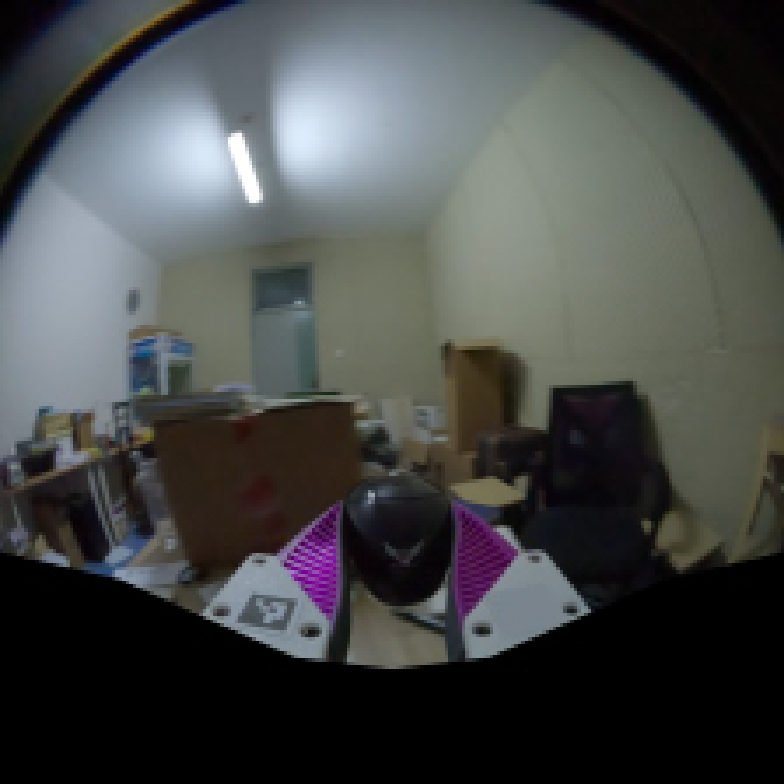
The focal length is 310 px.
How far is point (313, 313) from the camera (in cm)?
384.9
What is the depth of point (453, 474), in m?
2.307
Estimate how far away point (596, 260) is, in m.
1.267
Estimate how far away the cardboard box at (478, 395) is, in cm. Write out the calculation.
Actual size ≈ 43.0 cm
Edges: (446, 395), (502, 395)
Size in pixels = 502 − 446 = 56 px
Distance from the camera = focal length × actual size / size in pixels = 310 × 43.0 / 56 = 238.0 cm
